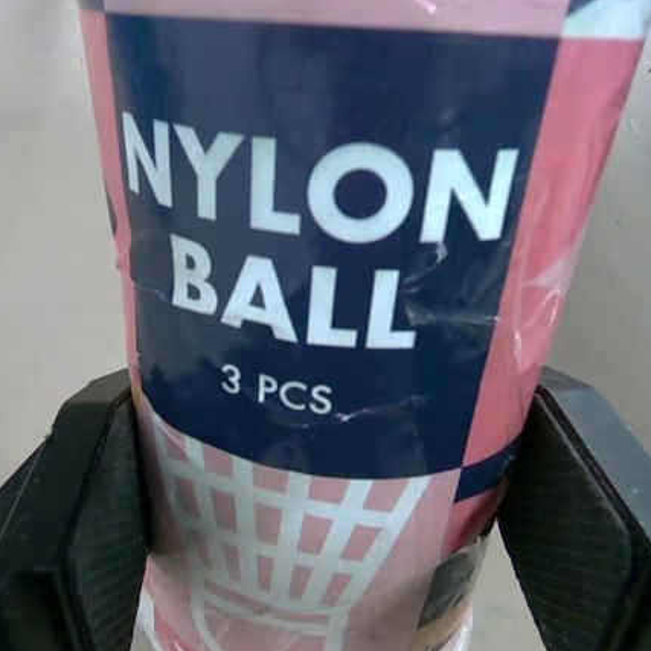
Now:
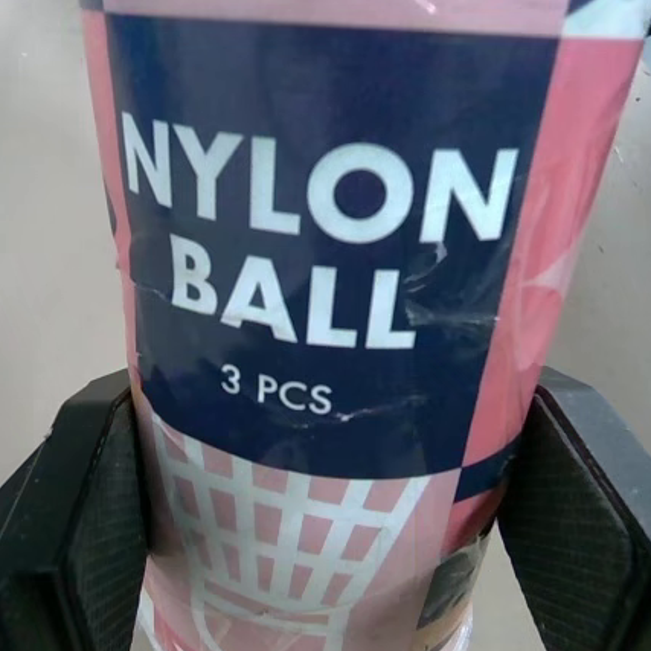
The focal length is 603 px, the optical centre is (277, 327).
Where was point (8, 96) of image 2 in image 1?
[11, 90]
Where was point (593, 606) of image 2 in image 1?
on the gripper
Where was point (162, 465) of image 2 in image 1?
on the gripper
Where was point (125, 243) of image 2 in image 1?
on the gripper
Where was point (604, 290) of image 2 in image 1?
[622, 265]
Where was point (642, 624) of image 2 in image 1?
on the gripper
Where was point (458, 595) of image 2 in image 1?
on the gripper
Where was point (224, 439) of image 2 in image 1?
on the gripper
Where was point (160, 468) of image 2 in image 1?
on the gripper
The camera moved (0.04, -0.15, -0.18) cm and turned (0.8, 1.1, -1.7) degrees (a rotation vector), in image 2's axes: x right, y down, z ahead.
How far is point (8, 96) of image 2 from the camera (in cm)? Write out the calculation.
Same point in image 1: (11, 90)
Lens distortion: small
With the camera's turn undone = (11, 90) rotated by (-0.8, -1.1, 1.7) degrees = (6, 90)
Parallax in y = 90 − 96 = -6 px, too small to triangulate
Depth ≈ 21.0 cm
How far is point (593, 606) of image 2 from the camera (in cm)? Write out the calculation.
Same point in image 1: it moves with the camera, so can't triangulate
Depth ≈ 6.3 cm
